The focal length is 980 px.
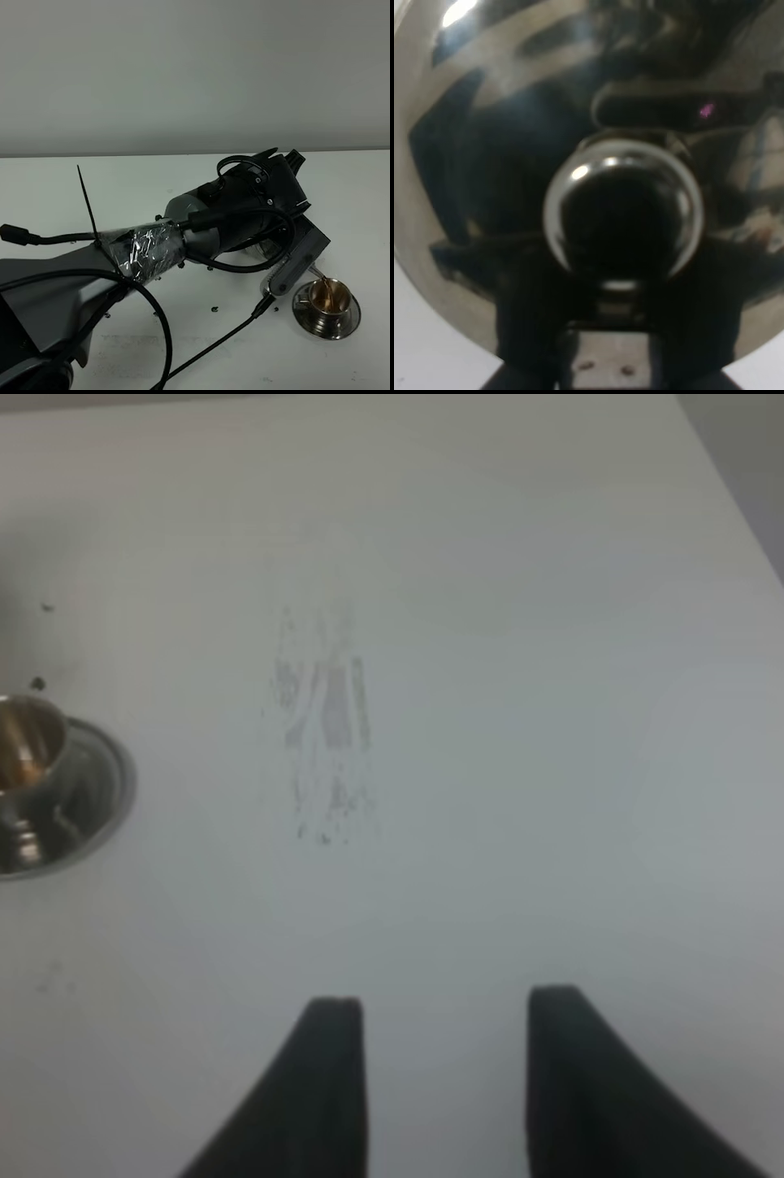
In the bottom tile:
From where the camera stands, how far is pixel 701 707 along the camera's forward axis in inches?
20.08

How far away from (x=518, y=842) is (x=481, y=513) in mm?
254

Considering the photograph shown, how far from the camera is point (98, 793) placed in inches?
18.00

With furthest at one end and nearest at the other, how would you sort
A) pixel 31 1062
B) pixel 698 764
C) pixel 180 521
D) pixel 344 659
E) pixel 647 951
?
pixel 180 521
pixel 344 659
pixel 698 764
pixel 647 951
pixel 31 1062

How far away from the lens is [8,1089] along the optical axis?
37.5 centimetres

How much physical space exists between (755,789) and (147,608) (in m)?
0.337

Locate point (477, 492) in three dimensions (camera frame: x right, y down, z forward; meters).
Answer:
(0.055, -0.187, 0.630)

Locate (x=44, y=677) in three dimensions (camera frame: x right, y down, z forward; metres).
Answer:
(-0.181, -0.057, 0.519)

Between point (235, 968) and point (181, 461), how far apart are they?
380mm

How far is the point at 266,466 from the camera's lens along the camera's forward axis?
647 mm

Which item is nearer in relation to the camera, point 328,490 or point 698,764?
point 698,764

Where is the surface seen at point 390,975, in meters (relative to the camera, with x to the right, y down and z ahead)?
(0.000, 0.079, 0.409)

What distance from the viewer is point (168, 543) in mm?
594

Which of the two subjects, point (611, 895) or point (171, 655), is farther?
point (171, 655)

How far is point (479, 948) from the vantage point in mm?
417

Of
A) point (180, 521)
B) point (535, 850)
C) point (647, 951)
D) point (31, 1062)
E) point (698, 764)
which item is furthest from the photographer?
point (180, 521)

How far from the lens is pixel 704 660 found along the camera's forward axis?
1.746 ft

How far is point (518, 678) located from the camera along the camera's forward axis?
523mm

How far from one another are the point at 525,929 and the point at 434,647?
181 mm

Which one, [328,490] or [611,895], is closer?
[611,895]

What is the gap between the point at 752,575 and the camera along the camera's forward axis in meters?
0.578

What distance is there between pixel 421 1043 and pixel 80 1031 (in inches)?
5.31

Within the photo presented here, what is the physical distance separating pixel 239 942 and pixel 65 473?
1.231ft
